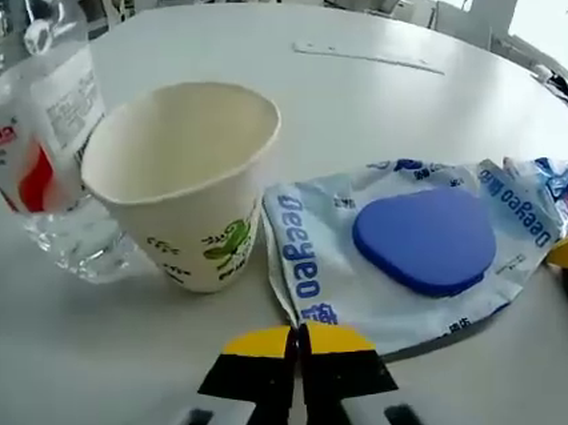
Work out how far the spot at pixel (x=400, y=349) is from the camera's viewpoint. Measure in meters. Roughly 0.118 meters from the viewpoint.
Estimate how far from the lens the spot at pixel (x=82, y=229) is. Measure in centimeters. Close to 9.4 centimeters.
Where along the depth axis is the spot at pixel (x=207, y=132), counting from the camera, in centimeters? Somewhere near 11.7 centimeters.
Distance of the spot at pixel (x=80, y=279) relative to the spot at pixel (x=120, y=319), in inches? That's roughly 1.5 inches.
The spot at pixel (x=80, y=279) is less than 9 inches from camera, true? yes
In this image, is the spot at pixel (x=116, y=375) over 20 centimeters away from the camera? no
